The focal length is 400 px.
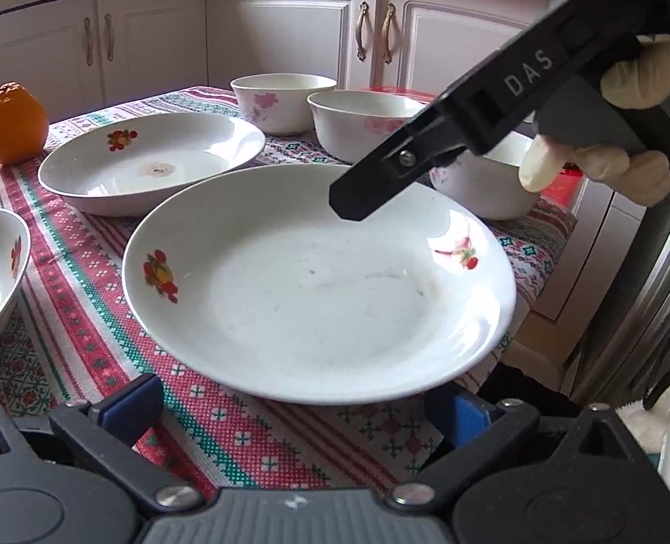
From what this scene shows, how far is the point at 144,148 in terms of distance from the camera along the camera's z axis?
0.331 metres

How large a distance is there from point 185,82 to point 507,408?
1330 millimetres

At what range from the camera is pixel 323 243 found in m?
0.229

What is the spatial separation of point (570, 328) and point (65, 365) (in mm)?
1009

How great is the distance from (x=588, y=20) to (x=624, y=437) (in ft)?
0.395

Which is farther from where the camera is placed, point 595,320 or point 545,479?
point 595,320

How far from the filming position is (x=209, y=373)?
0.377ft

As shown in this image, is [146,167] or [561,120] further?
[146,167]

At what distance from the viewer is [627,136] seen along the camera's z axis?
0.446ft

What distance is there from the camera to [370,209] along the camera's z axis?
0.499 ft

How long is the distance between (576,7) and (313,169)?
0.188m

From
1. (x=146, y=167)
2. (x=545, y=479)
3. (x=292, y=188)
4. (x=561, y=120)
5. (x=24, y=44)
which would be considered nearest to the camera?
(x=545, y=479)

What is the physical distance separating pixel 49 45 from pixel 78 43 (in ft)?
0.281

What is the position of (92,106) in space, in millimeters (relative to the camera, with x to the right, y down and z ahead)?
(-670, -477, 918)

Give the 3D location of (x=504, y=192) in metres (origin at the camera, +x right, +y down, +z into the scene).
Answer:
(0.115, -0.054, 0.252)

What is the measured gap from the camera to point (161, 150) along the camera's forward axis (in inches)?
13.04

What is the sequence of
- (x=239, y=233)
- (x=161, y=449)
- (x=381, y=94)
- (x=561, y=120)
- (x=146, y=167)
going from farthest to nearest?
(x=381, y=94) → (x=146, y=167) → (x=239, y=233) → (x=561, y=120) → (x=161, y=449)

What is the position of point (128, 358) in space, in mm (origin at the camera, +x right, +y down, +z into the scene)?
(-90, 38, 157)

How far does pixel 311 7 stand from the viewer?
84.2 cm

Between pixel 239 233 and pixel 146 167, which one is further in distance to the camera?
pixel 146 167

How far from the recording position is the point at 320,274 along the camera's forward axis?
0.207m

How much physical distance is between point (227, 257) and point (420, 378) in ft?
0.405

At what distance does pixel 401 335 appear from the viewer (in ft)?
0.581
